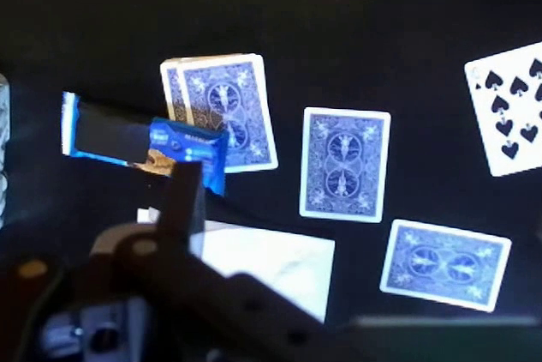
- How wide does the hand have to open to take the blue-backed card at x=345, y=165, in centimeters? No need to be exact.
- 6cm
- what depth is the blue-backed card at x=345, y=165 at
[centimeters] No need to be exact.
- 48cm
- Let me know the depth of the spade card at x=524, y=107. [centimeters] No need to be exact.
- 45cm
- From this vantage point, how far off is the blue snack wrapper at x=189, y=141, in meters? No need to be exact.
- 0.48m
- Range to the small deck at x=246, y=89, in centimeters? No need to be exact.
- 47cm
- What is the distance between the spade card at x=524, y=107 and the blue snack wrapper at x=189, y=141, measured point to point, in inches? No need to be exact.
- 10in
